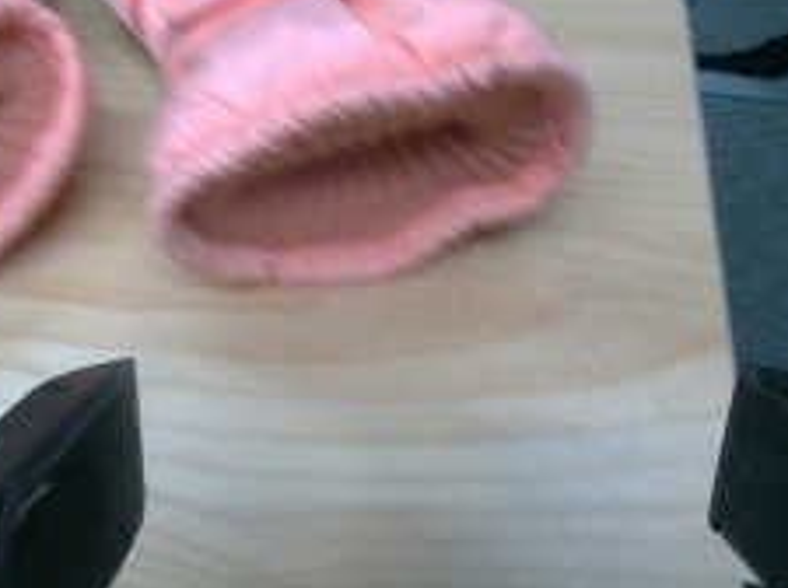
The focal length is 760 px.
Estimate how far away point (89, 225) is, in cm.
19.9
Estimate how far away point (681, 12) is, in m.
0.24
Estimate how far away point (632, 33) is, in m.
0.24
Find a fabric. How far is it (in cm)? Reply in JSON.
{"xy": [372, 134], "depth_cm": 15.3}
